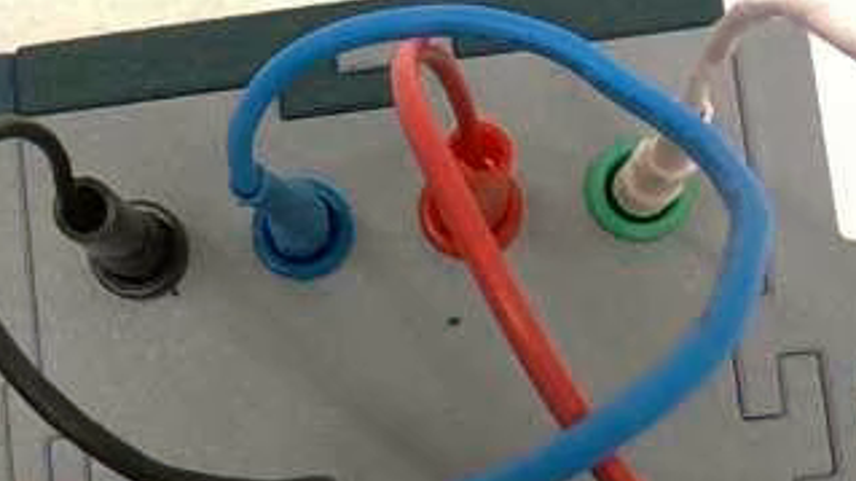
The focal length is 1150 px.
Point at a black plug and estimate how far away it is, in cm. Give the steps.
Pixel: (130, 237)
Edge pixels: (54, 215), (183, 269)
Apparent size = √((183 - 54)² + (269 - 215)²) = 140 px
Actual size ≈ 1.8 cm
Distance = focal length × actual size / apparent size = 1150 × 1.8 / 140 = 14.8 cm
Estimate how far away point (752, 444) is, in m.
0.138
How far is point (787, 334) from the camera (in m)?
0.138
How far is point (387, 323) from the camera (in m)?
0.143
